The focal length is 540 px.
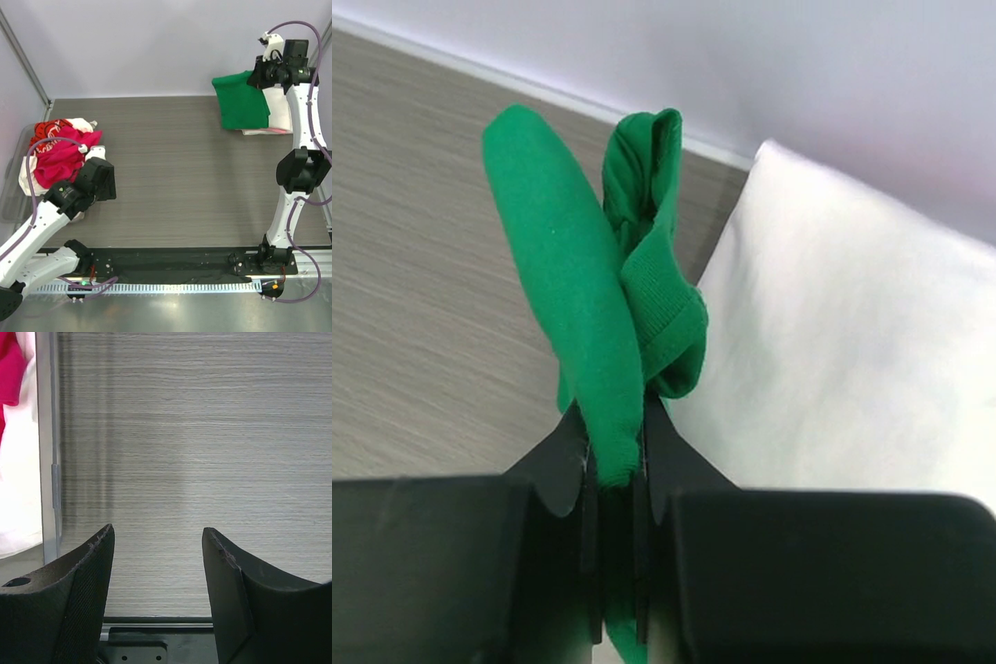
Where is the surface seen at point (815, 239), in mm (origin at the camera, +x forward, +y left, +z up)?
(347, -95, 58)

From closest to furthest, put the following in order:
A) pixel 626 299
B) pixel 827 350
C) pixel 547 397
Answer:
pixel 626 299
pixel 827 350
pixel 547 397

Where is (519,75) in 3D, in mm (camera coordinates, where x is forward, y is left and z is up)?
(462, 126, 224)

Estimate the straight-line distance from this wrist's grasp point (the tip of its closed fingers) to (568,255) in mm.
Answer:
41

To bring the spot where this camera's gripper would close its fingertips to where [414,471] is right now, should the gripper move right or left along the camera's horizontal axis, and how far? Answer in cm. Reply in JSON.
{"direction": "left", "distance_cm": 18.6}

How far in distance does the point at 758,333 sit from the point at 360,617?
0.328 m

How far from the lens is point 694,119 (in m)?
0.434

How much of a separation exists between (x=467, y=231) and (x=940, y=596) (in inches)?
18.06

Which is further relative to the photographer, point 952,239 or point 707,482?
point 952,239

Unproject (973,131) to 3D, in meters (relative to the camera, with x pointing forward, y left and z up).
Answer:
(0.334, -0.186, 0.120)

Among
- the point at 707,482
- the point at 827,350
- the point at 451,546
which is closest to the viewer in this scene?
the point at 451,546

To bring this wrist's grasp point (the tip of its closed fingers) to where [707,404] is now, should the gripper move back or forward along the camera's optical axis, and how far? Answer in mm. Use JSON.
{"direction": "forward", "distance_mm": 200}

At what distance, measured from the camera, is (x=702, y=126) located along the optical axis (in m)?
0.438

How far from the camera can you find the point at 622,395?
114 millimetres

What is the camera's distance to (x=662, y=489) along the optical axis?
0.079 metres

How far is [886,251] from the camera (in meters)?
0.343

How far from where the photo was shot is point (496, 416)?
0.419 m

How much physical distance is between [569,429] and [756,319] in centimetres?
25.7

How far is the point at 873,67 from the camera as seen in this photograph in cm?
31.3

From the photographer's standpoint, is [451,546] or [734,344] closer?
[451,546]

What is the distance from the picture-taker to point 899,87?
321mm

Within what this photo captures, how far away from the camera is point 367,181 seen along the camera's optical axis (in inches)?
17.78

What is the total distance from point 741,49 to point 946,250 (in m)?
0.178

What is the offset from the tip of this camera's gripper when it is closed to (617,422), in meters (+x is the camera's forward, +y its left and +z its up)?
(-0.039, -0.002, -0.001)

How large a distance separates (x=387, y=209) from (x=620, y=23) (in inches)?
9.76

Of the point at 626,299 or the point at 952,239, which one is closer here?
the point at 626,299

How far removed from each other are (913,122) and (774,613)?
0.378 m
